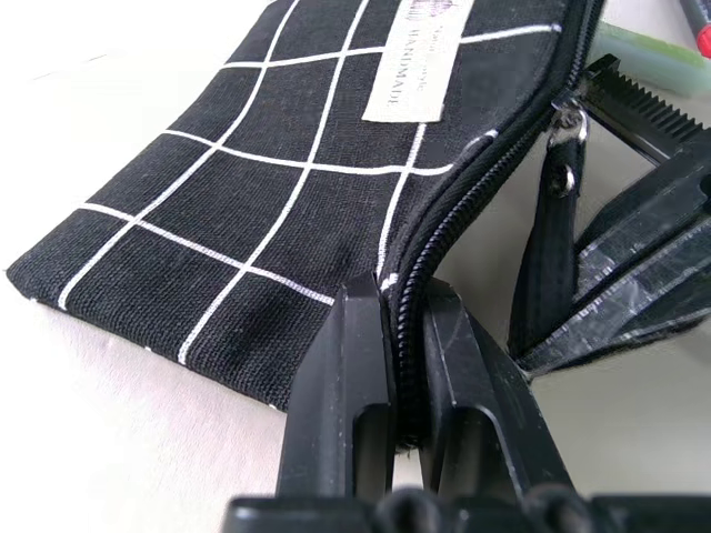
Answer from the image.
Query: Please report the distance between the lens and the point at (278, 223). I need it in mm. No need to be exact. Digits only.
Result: 126
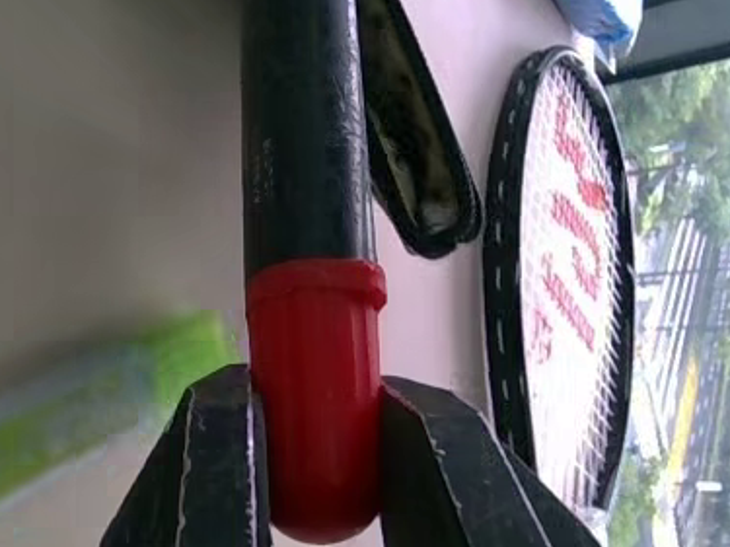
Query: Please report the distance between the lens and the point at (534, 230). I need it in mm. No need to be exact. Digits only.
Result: 395
